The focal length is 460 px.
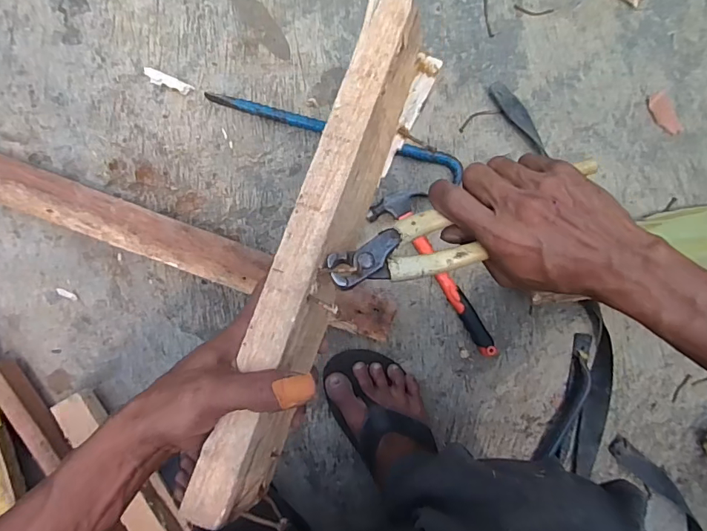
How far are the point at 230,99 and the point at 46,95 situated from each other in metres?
0.228

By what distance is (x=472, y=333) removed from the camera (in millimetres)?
626

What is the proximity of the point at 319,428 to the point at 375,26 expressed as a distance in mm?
497

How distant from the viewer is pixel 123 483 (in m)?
0.313

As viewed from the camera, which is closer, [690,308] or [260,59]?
[690,308]

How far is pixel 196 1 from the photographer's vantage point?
2.016 feet

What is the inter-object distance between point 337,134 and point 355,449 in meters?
0.455

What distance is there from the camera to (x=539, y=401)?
641 millimetres

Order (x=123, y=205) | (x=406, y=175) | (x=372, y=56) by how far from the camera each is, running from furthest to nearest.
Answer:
(x=406, y=175) > (x=123, y=205) > (x=372, y=56)

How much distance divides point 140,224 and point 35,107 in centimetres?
20.8

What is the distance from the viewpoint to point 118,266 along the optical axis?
2.001 feet

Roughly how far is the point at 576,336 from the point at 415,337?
23.1 cm

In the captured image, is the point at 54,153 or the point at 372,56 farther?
the point at 54,153

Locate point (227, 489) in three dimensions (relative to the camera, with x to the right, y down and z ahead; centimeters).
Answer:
(-8.0, 14.3, 29.8)

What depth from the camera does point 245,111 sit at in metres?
0.611

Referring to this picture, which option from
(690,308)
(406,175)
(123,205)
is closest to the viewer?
(690,308)

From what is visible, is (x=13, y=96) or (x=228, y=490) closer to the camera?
(x=228, y=490)

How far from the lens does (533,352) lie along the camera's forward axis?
0.637 metres

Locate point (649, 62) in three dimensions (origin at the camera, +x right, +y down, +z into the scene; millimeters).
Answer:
(425, -292, 639)

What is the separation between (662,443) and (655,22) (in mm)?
608

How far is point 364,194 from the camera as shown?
36.9 cm

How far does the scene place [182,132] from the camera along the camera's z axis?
617mm

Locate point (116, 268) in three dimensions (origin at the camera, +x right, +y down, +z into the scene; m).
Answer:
(-0.305, 0.004, 0.609)
